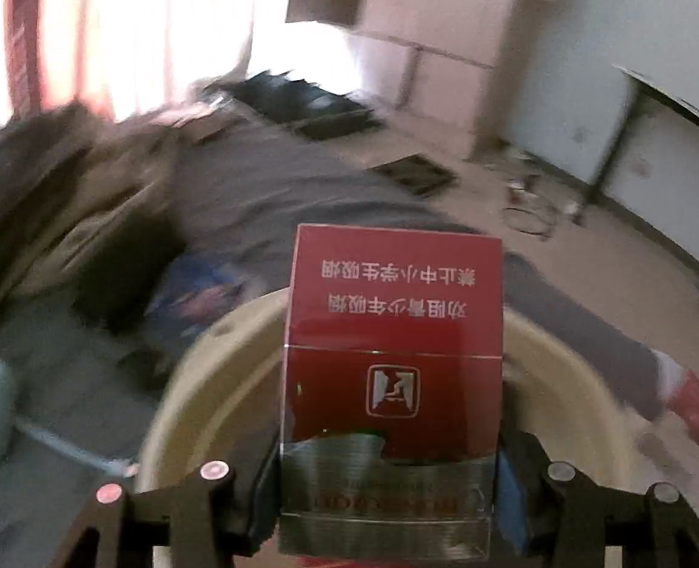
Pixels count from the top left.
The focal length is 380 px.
What's the range from the camera to the point at (658,122)? (in cm) A rough figure will do.
Answer:
102
Relative to the camera, is the point at (252,538) nearer than the point at (627,364)? Yes or no?
Answer:
yes
What's the distance from my viewpoint to the point at (611,226)? (in cm) A rough figure will do.
Answer:
124
how much behind the point at (618,119) is the point at (252,21)
(in cm) A rough figure will do.
Answer:
18
what is distance of the point at (182,410) to the camera
(in cm) A rough figure will do.
Answer:
16
